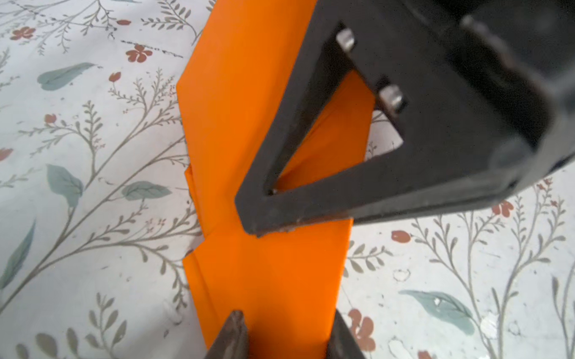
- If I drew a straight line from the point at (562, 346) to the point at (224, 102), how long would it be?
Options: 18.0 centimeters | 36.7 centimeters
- 18.0 centimeters
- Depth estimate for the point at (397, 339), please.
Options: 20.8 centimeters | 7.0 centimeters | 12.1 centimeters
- 12.1 centimeters
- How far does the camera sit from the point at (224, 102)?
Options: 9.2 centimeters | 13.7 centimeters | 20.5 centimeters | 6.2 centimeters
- 13.7 centimeters
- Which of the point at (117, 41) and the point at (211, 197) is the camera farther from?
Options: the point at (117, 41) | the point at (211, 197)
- the point at (117, 41)
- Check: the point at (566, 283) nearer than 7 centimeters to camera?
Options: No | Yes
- No
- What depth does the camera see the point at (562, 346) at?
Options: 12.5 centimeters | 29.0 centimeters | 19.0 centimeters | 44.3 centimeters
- 12.5 centimeters
